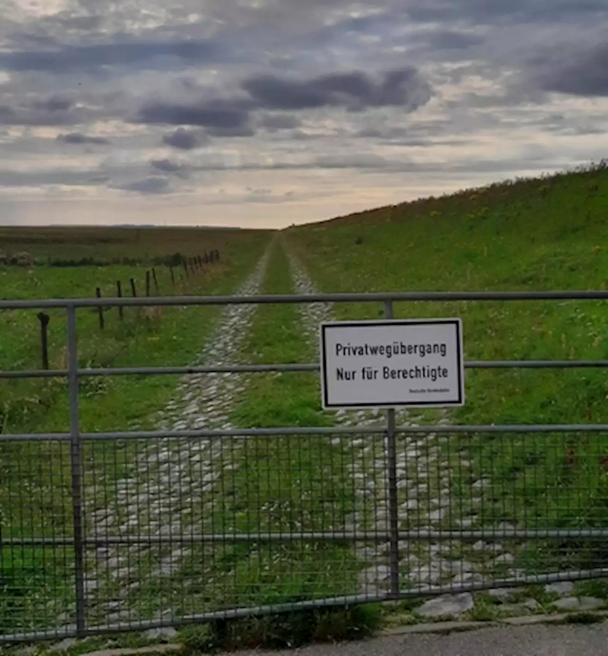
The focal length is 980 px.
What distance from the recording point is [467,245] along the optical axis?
27953 mm

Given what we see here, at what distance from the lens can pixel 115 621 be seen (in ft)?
16.1

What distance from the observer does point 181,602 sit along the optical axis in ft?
16.3

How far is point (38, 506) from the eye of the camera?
512cm

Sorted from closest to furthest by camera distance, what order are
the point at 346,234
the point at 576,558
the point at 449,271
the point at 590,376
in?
the point at 576,558, the point at 590,376, the point at 449,271, the point at 346,234

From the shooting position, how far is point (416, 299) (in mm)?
4672

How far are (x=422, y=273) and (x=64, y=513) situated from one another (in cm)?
2035

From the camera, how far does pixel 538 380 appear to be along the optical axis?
10.1m

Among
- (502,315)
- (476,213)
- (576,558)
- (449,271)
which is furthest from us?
(476,213)

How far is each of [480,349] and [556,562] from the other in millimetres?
7311

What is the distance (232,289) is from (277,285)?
51.6 inches

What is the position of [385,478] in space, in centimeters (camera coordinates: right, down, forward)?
(42, 77, 499)

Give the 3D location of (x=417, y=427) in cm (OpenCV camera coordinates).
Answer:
(56, 49, 482)

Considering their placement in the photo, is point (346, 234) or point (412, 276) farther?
point (346, 234)

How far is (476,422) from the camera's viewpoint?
30.3 ft

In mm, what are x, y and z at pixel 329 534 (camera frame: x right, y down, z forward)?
(126, 1025, 4844)

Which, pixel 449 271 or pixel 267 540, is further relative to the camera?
pixel 449 271

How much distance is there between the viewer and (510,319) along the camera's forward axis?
1430cm

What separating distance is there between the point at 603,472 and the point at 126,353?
422 inches

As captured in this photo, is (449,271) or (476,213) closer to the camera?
(449,271)

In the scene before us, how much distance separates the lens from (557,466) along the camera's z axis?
5141 mm

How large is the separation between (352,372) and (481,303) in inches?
462

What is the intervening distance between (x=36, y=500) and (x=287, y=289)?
2034 cm
